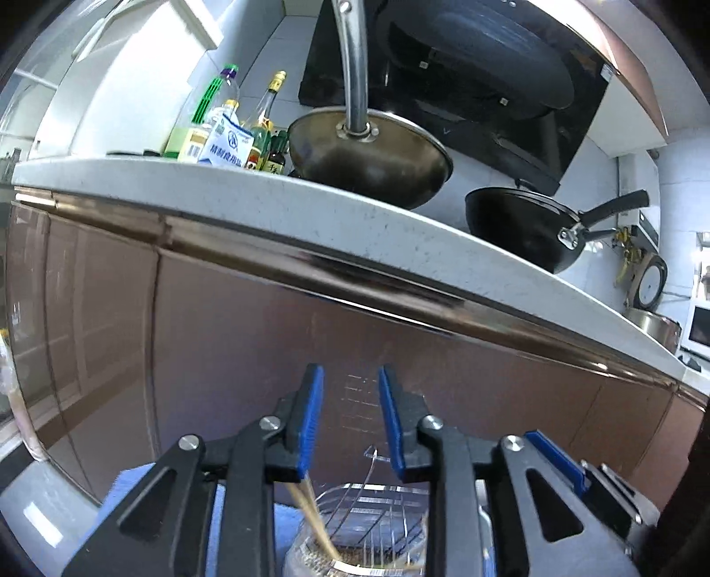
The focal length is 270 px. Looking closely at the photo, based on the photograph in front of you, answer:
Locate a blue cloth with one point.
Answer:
(132, 484)

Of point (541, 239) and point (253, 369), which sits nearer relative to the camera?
point (253, 369)

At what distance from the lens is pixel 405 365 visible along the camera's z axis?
228 mm

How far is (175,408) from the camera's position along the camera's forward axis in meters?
0.23

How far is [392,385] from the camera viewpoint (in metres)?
0.11

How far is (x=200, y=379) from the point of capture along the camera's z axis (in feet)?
0.74

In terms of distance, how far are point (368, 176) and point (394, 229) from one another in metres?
0.27

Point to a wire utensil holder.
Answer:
(377, 536)

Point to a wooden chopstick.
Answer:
(310, 515)

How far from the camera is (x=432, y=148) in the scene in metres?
0.38

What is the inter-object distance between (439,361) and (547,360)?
136 millimetres

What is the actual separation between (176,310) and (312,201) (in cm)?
15.7

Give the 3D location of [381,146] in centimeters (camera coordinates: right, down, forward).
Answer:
(4.6, -23.0, 36.5)

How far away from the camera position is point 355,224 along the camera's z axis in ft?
0.65

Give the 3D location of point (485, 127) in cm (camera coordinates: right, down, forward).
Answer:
(40.4, -51.5, 62.8)

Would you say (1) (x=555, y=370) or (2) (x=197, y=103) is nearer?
(1) (x=555, y=370)

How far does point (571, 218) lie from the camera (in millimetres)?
378

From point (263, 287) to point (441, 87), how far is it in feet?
2.48

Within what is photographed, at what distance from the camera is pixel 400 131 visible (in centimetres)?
34.5

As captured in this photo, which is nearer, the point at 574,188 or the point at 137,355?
the point at 137,355
